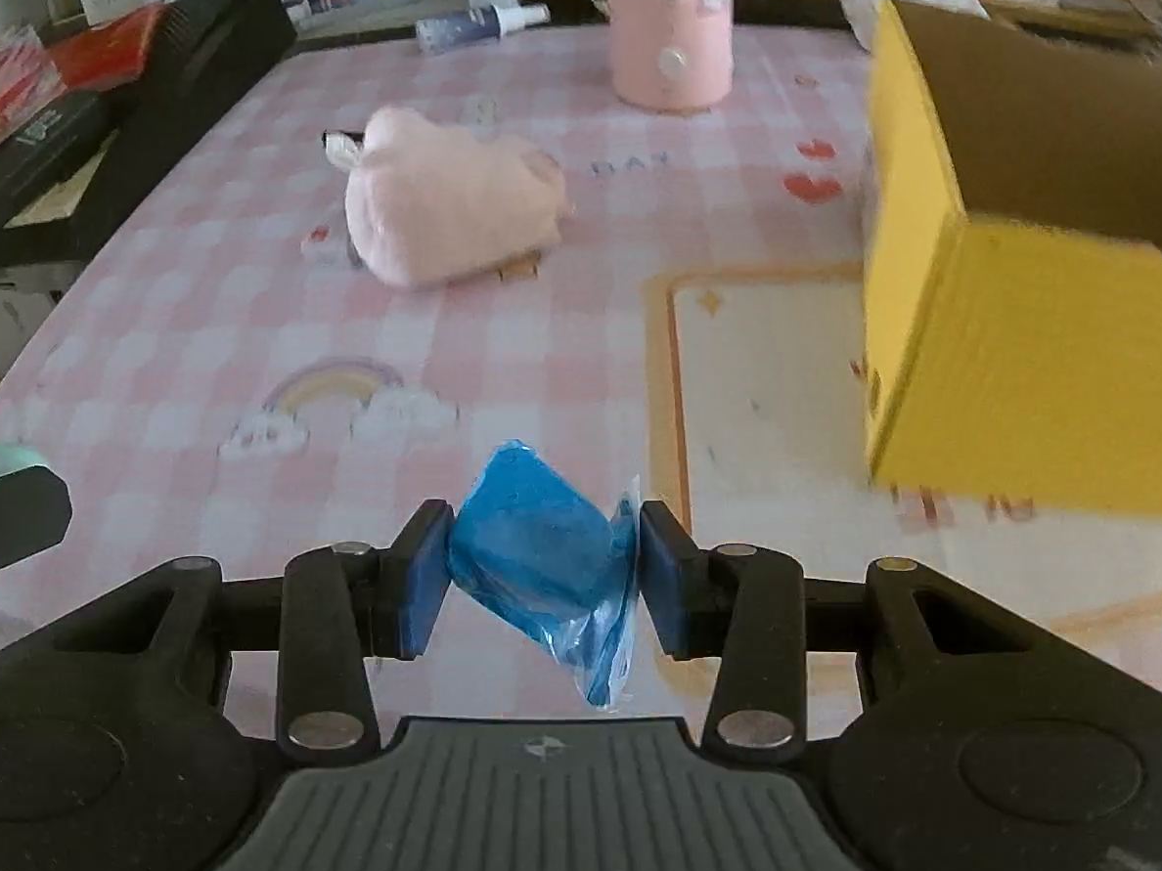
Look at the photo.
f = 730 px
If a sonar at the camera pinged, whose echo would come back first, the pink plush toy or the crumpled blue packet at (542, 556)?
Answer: the crumpled blue packet
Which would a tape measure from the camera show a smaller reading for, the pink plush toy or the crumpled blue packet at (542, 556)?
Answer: the crumpled blue packet
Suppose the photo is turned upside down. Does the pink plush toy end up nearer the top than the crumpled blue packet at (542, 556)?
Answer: no
